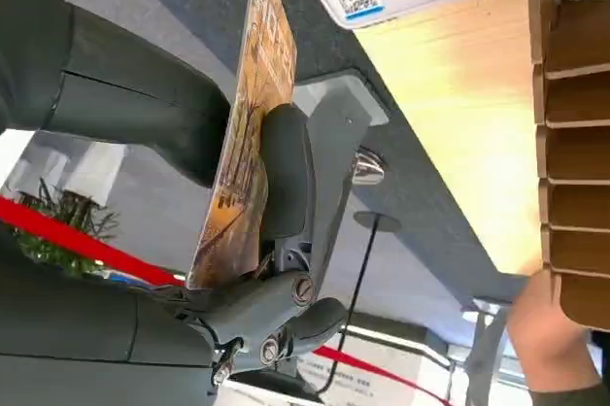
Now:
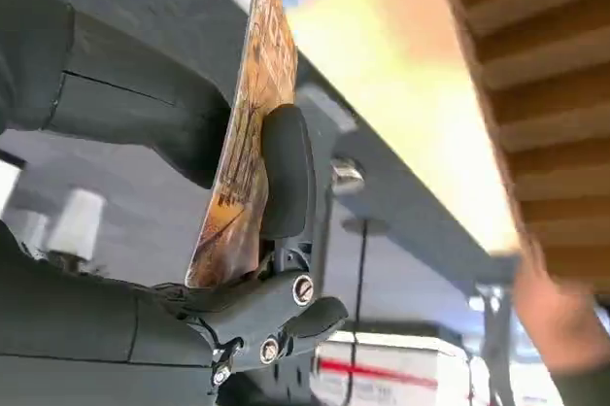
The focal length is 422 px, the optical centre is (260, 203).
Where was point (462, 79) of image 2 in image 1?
[517, 102]
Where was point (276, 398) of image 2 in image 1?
[264, 369]
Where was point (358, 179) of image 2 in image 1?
[379, 172]
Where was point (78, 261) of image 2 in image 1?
[90, 209]
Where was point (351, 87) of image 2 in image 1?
[407, 91]
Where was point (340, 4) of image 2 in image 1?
[417, 13]
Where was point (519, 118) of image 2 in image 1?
[571, 155]
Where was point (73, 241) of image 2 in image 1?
[89, 186]
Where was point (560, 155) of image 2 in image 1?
[601, 195]
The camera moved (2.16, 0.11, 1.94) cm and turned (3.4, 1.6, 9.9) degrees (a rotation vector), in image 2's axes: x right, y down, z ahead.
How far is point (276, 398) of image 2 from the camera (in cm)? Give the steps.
Match in image 1: (264, 369)
Lens distortion: small
Corrected for the turn = (264, 369) rotated by (-3.4, -1.6, -9.9) degrees = (284, 396)
Disparity in x = 284 - 276 = 8 px, too small to triangulate
Estimated depth ~ 110.9 cm
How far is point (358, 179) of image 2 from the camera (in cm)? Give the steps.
Match in image 1: (379, 172)
Lens distortion: small
Corrected for the turn = (379, 172) rotated by (-3.4, -1.6, -9.9) degrees = (361, 178)
Disparity in x = 361 - 358 = 3 px, too small to triangulate
Estimated depth ~ 196.2 cm
